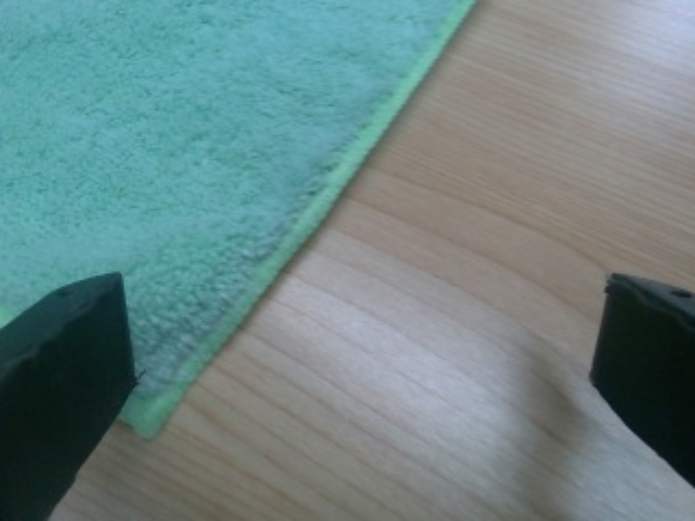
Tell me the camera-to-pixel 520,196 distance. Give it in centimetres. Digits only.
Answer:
13.0
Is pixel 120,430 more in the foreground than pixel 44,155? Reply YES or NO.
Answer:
YES
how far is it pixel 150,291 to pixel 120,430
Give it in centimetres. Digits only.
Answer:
3.3
